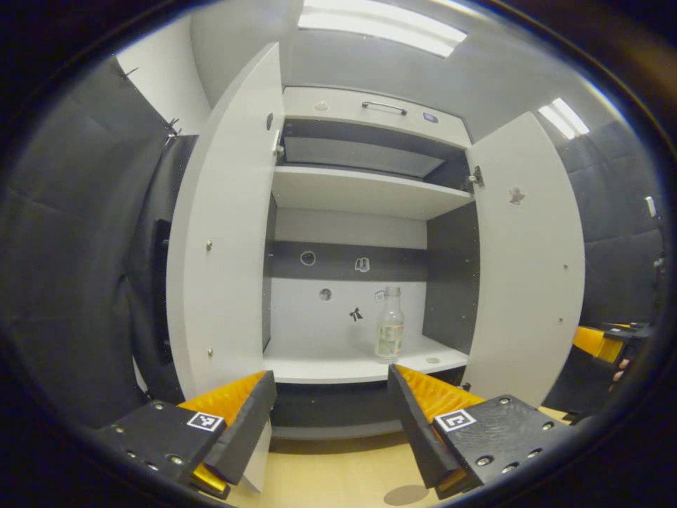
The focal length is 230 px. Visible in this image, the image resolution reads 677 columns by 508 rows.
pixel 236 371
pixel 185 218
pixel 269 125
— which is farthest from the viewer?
pixel 269 125

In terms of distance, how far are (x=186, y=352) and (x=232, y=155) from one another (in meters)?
0.21

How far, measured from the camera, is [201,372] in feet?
0.43

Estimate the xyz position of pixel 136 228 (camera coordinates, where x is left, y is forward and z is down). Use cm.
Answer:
(86.2, 67.1, -13.2)

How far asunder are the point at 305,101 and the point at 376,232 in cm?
48.7

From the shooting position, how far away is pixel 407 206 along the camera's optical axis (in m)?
0.61

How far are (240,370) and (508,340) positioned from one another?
478 millimetres

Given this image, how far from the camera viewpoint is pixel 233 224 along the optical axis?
0.22 metres

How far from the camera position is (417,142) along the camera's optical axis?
20.41 inches

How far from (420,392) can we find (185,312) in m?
0.16

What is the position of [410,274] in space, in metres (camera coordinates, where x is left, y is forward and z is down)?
(-0.238, 0.710, 0.074)

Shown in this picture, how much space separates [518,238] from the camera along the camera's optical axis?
1.143 feet

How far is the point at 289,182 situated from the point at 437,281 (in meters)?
0.53

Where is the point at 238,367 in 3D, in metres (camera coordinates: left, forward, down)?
(0.121, 0.224, 0.159)

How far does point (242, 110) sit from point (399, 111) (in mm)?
467

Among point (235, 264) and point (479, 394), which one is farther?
point (479, 394)

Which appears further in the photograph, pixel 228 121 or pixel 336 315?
pixel 336 315

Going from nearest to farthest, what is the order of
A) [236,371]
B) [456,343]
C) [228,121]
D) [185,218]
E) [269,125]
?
[185,218]
[228,121]
[236,371]
[269,125]
[456,343]

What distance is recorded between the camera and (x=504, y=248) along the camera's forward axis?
1.278ft

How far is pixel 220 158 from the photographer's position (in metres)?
0.16

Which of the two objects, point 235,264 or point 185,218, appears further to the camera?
point 235,264

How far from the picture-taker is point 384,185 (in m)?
0.49

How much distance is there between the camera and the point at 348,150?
1.971ft
